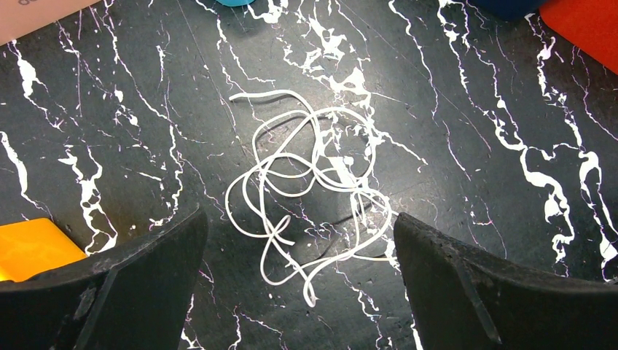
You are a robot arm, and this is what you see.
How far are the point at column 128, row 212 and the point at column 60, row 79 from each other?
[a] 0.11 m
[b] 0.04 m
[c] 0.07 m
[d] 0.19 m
a
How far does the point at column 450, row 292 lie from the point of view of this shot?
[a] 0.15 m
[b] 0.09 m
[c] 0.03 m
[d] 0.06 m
b
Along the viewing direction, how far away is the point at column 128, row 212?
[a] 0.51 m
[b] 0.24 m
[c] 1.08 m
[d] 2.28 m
b
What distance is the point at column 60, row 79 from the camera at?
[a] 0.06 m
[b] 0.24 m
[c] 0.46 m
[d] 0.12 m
b
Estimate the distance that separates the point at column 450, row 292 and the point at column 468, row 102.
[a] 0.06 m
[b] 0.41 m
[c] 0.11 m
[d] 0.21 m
d
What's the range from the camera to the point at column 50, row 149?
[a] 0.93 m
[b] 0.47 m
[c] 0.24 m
c
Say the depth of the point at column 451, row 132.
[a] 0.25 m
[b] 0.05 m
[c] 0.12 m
a
